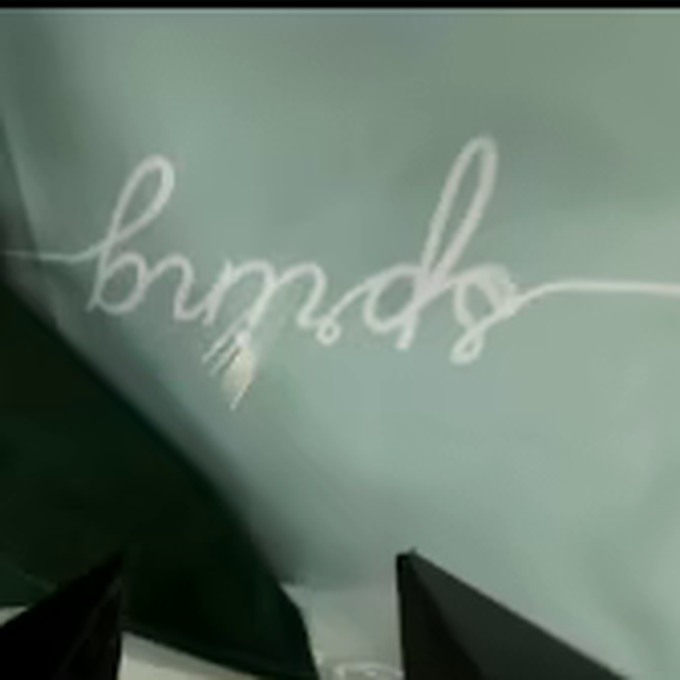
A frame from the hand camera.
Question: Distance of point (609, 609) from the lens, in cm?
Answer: Roughly 22.7 cm from the viewpoint.

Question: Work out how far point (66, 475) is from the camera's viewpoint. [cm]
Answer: Somewhere near 24.1 cm.

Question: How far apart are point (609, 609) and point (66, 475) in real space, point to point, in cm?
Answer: My estimate is 14.1 cm.

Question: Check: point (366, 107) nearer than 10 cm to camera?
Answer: no

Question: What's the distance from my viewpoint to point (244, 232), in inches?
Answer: Its depth is about 8.1 in.

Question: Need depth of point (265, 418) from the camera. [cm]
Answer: The depth is 23.2 cm.

